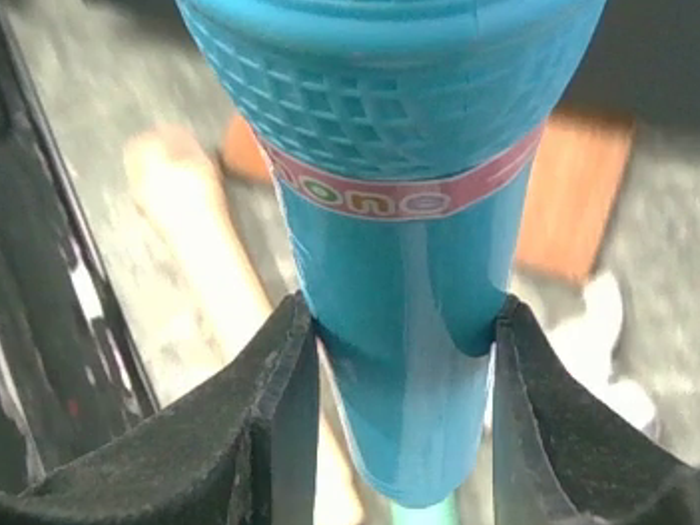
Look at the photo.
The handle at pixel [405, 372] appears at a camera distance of 13.3 centimeters.
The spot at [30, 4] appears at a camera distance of 56.3 centimeters.
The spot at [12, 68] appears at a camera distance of 55.4 centimeters.
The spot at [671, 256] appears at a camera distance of 44.1 centimeters.
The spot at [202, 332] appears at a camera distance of 49.7 centimeters.
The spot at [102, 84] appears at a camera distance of 54.1 centimeters.
